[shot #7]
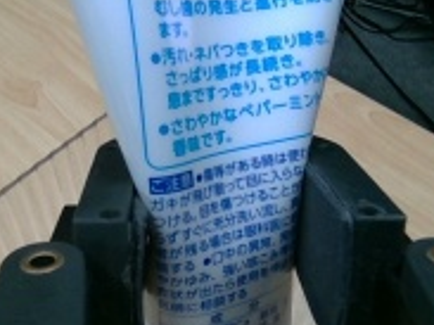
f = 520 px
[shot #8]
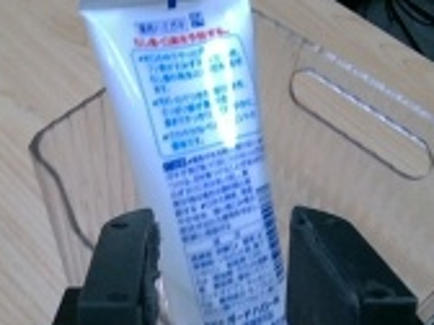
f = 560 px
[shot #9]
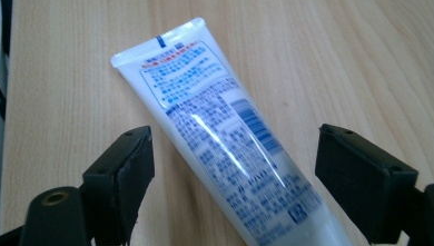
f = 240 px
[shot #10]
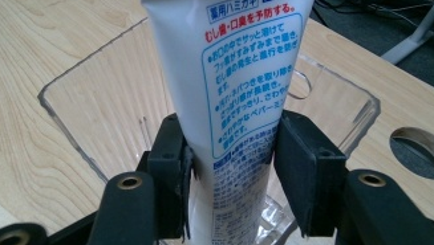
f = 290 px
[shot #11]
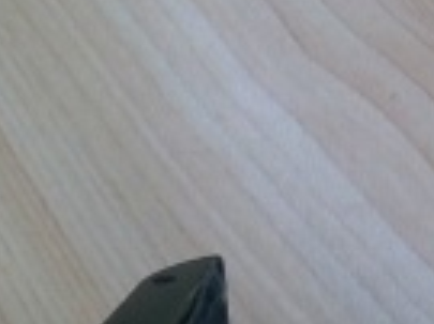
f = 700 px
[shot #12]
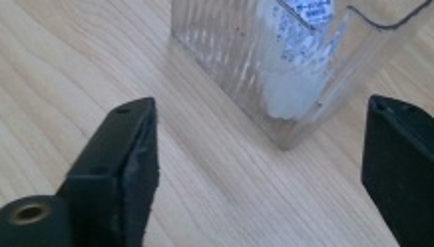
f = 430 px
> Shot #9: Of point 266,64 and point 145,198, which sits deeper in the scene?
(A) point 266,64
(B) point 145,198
(A)
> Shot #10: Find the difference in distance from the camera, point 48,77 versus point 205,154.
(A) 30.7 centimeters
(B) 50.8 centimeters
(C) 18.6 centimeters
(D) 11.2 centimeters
(C)
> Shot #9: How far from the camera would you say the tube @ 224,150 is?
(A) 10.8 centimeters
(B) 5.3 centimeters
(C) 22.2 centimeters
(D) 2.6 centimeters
(A)
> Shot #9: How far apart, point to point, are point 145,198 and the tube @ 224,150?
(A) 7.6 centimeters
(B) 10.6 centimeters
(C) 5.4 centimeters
(C)
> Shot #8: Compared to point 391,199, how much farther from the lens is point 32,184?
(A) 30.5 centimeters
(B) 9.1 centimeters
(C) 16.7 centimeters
(B)
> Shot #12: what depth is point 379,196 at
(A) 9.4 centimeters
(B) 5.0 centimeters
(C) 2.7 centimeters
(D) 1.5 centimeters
(A)
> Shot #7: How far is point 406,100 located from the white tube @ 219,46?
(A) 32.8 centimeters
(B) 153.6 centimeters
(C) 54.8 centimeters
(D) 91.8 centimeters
(B)
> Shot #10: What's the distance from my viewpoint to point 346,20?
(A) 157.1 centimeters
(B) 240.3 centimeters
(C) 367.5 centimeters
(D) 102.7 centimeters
(A)
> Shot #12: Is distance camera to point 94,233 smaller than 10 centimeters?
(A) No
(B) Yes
(B)
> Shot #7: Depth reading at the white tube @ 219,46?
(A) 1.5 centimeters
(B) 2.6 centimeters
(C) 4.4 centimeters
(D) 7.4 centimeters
(D)
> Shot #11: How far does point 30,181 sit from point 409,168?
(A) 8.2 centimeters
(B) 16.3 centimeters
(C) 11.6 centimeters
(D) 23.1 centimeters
(A)
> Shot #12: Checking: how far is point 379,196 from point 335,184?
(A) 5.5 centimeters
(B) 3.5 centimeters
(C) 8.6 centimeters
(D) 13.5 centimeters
(D)
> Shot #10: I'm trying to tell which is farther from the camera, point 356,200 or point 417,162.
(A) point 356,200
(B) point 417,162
(B)
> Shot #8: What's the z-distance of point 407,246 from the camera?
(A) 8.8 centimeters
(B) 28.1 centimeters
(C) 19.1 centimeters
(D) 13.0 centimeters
(C)
